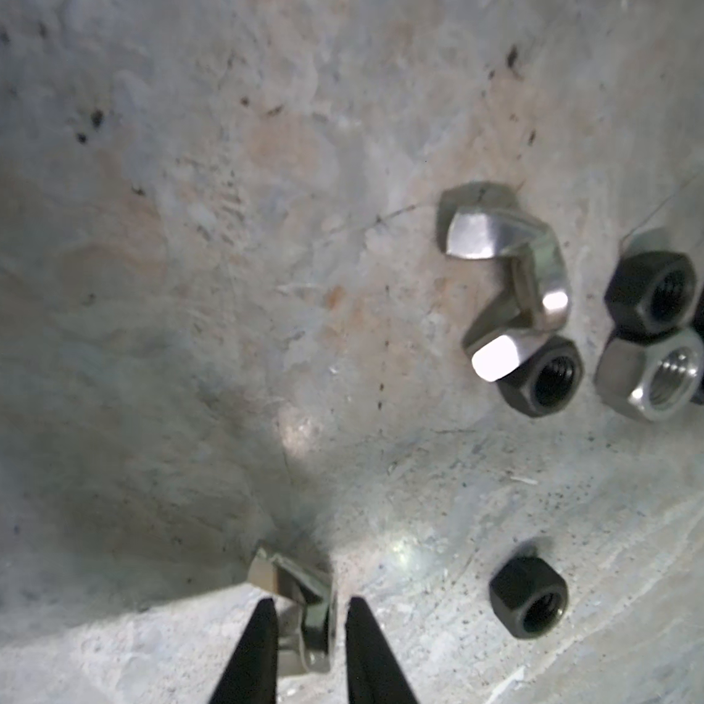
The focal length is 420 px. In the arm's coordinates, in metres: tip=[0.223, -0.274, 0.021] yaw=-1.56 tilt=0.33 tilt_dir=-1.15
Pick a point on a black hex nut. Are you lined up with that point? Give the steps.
Black hex nut: pixel (650, 289)
Where the gripper would land: (302, 602)
Offset right in the image ≈ 0.089 m
Offset up in the image ≈ 0.066 m
Image right, in the arm's axes = (cos(yaw), sin(yaw)) = (cos(-1.56), sin(-1.56)) = (0.011, -1.000)
Image up, in the arm's axes = (-sin(yaw), cos(yaw)) = (1.000, 0.011)
Move = offset right × image right + offset up × image up = 0.089 × (0.011, -1.000) + 0.066 × (1.000, 0.011) = (0.067, -0.088) m
New position = tip + move = (0.223, -0.274) + (0.067, -0.088) = (0.290, -0.362) m
Length of the move = √(0.067² + (-0.088)²) = 0.111 m
Lined up (within 0.02 m)? 0.111 ≥ 0.02, so no
